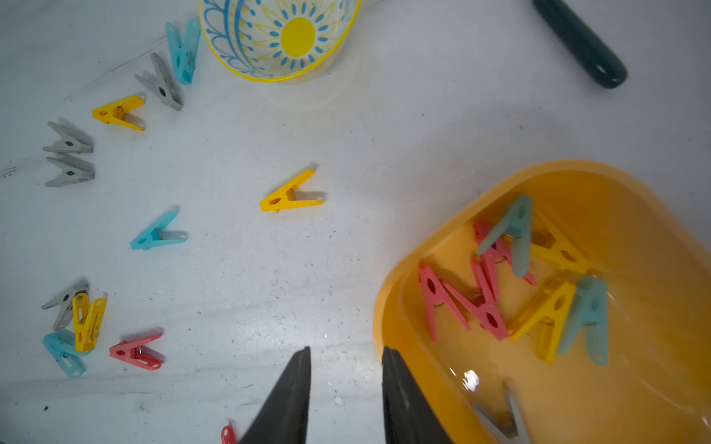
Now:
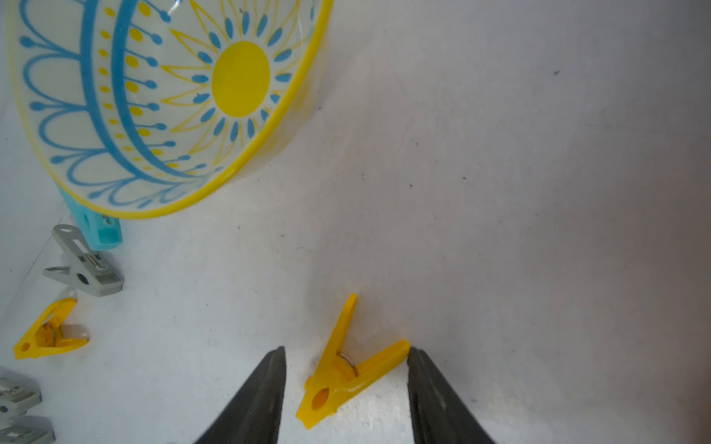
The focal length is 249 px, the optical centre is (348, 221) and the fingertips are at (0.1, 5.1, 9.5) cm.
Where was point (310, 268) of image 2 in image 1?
[291, 147]
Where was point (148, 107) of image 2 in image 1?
[247, 24]
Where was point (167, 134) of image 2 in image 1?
[250, 43]
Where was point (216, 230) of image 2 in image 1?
[251, 105]
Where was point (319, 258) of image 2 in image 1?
[298, 144]
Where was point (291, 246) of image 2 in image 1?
[286, 132]
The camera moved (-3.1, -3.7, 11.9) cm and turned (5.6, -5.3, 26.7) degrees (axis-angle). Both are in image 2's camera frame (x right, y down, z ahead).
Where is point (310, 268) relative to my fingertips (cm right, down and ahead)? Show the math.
Same point in image 1: (291, 147)
Lens distortion: small, but non-square pixels can throw off triangulation
Estimated depth ≈ 11.7 cm
Right of the camera ≈ -1.8 cm
Down from the camera ≈ 2.0 cm
From the fingertips = (right, down, depth) - fingertips = (-1.8, 2.0, 11.7) - (0.1, 5.1, 9.5) = (-1.9, -3.1, 2.2) cm
Between the fingers? no
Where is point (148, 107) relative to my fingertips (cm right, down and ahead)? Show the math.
Same point in image 1: (247, 24)
Lens distortion: small, but non-square pixels can throw off triangulation
Estimated depth ≈ 12.1 cm
Right of the camera ≈ -9.7 cm
Down from the camera ≈ -5.2 cm
From the fingertips = (right, down, depth) - fingertips = (-9.7, -5.2, 12.1) - (0.1, 5.1, 9.5) = (-9.8, -10.3, 2.6) cm
Between the fingers? no
